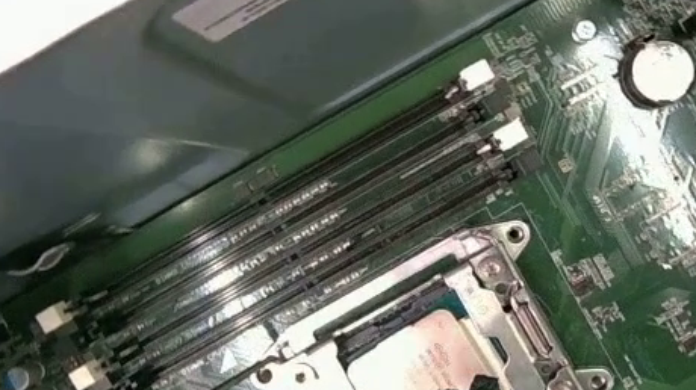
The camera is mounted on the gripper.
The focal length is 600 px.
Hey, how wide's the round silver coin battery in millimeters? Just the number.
23
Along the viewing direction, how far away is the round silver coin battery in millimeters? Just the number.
192
